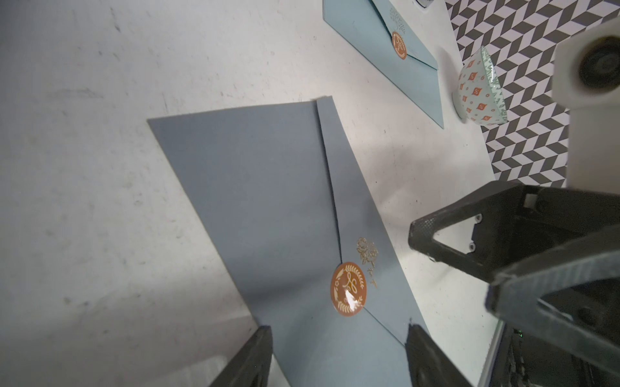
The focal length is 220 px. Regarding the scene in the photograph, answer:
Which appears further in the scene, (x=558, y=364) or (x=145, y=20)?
(x=558, y=364)

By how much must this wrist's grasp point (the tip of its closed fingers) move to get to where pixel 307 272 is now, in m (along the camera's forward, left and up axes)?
(0.026, 0.012, 0.016)

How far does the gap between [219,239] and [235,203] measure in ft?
0.057

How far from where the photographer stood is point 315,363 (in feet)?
0.371

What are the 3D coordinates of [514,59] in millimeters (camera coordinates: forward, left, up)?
(471, -402, 306)

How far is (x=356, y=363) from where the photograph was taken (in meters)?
0.131

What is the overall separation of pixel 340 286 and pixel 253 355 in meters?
0.070

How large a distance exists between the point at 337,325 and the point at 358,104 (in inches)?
6.34

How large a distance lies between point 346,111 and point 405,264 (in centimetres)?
12.8

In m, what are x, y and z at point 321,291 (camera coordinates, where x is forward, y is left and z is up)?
(0.125, 0.004, -0.045)

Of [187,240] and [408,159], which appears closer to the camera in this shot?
[187,240]

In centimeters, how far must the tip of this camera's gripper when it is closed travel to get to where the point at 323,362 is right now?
3.5

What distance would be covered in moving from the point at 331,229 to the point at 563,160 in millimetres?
582

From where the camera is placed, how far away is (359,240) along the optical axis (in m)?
0.153

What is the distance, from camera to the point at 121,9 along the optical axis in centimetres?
8.8

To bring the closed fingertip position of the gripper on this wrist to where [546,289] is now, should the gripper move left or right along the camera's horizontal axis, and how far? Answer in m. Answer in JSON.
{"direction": "right", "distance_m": 0.078}

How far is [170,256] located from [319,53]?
162 mm

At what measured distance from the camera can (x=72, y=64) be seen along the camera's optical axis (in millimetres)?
76

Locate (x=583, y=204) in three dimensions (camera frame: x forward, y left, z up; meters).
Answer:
(0.111, -0.131, 0.003)

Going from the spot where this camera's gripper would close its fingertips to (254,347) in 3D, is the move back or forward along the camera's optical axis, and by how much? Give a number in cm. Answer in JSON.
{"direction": "back", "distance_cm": 2.0}

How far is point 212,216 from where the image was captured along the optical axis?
95 mm

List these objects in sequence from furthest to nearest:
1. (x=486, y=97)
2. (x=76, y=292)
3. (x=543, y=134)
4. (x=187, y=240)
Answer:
(x=543, y=134)
(x=486, y=97)
(x=187, y=240)
(x=76, y=292)

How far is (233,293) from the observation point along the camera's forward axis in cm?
9.4

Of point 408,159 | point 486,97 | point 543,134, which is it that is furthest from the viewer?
point 543,134

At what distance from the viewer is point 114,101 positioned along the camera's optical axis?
0.081 meters

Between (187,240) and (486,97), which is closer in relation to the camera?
(187,240)

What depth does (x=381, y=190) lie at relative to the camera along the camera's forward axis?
0.602 ft
